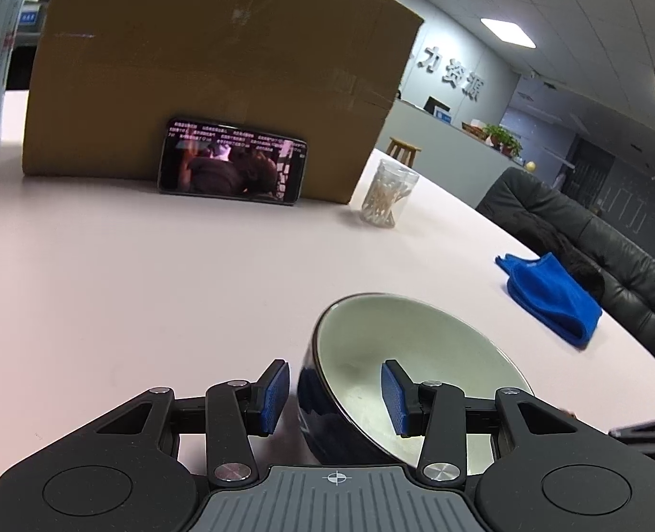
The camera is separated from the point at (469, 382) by 167 mm.
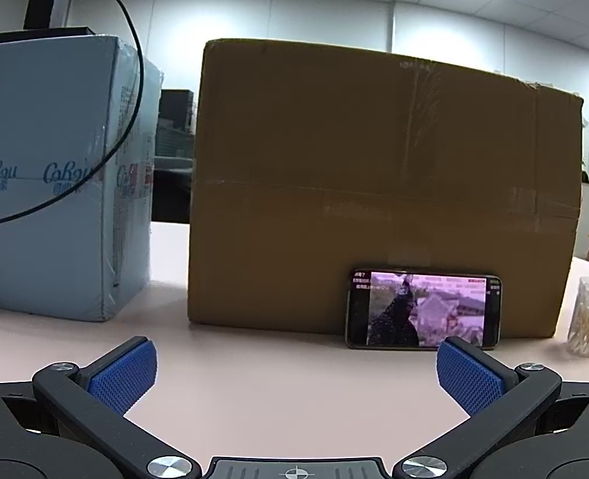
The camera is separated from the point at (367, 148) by 405 mm.
